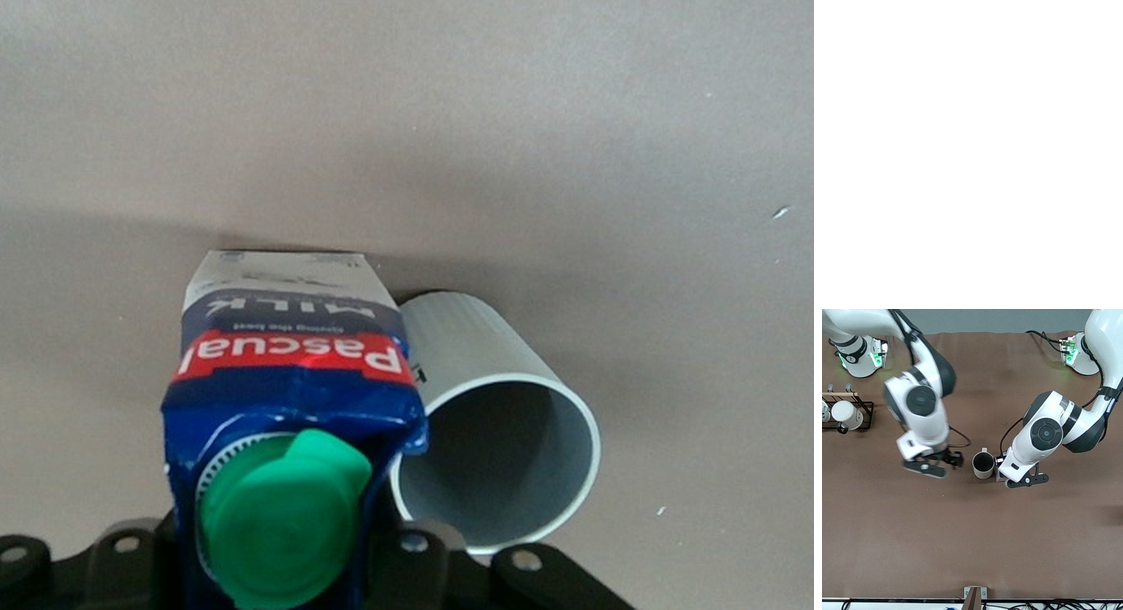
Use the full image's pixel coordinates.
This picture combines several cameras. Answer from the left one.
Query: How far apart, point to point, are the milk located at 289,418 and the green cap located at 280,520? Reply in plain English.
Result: approx 1.8 centimeters
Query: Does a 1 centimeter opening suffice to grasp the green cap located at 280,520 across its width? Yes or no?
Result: No.
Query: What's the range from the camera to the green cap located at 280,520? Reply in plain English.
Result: Roughly 11.4 centimeters.
